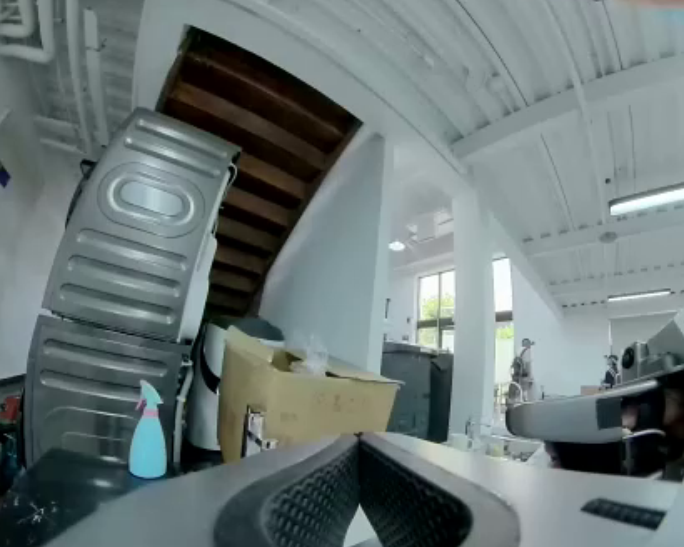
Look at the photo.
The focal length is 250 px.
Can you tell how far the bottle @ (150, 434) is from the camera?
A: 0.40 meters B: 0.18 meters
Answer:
A
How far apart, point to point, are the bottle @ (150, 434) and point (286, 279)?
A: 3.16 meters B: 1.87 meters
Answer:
B
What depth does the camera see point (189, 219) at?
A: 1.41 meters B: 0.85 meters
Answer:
B
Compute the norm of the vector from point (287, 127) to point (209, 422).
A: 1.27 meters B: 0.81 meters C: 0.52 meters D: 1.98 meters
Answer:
D
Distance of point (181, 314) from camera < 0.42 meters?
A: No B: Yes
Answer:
A
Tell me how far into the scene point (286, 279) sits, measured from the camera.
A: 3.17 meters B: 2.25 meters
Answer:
B
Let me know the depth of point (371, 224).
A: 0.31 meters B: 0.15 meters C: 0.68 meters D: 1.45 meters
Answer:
D
